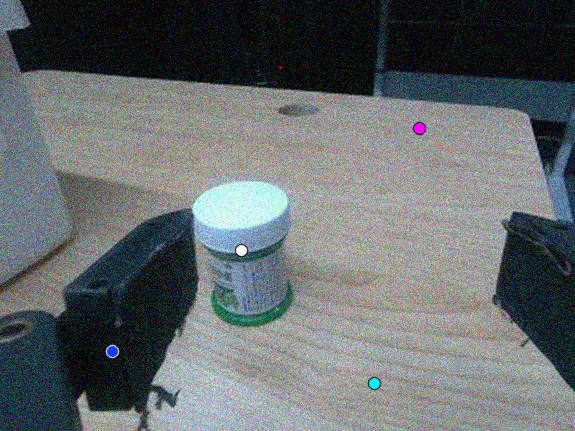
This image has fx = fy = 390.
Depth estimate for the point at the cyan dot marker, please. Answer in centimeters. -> 15.0
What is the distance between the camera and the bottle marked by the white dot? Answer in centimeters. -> 15.7
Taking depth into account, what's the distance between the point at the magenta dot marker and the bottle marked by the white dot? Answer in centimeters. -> 30.5
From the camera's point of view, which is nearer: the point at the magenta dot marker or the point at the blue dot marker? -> point at the blue dot marker
